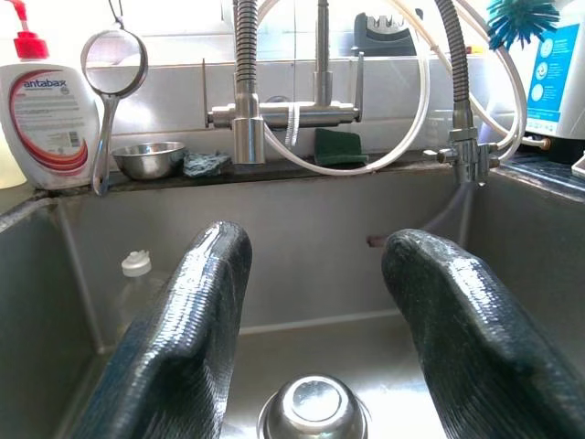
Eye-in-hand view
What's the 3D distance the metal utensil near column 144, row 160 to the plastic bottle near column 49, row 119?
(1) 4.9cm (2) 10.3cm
2
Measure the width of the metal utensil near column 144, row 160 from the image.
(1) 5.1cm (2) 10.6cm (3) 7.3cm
3
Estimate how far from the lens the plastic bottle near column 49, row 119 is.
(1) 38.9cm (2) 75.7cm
1
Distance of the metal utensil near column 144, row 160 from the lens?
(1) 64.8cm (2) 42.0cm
2
